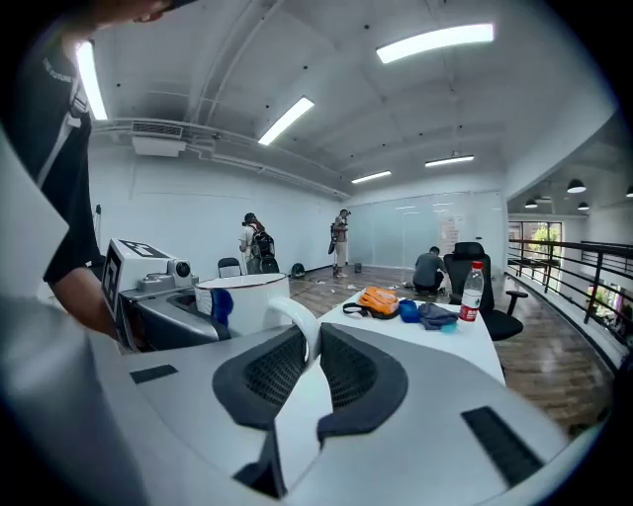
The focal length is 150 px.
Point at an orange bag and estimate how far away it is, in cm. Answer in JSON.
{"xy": [377, 300], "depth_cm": 54.6}
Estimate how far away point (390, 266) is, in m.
4.840
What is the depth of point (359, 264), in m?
4.599
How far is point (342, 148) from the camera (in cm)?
394.5
